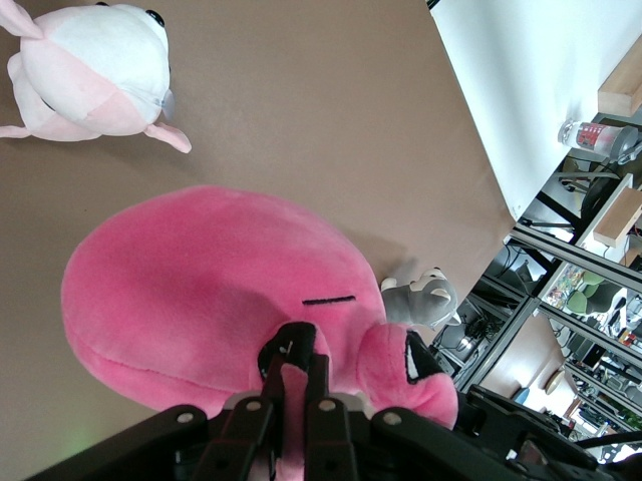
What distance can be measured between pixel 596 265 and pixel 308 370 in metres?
1.290

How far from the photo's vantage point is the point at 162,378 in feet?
0.544

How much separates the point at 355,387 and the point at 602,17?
1242 mm

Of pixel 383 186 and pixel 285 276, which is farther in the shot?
pixel 383 186

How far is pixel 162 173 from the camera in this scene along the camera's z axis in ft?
1.641

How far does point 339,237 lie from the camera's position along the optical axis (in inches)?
8.46

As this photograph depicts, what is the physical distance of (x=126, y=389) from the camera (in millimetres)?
167

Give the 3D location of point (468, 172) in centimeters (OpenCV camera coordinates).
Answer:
(34.5, -17.2, 92.3)

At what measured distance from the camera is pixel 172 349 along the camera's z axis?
170 millimetres

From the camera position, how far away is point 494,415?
1.064 ft

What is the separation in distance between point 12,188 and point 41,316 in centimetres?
16.6

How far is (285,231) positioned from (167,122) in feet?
1.164

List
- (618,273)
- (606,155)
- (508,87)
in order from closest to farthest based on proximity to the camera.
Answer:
1. (508,87)
2. (606,155)
3. (618,273)

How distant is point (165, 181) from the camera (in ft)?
1.664

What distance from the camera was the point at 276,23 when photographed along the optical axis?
50.7 cm

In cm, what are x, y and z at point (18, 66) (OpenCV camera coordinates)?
(-28.4, -16.6, 35.9)

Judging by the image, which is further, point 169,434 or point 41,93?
point 41,93

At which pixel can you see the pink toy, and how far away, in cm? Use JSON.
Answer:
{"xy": [201, 281], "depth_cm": 18.5}
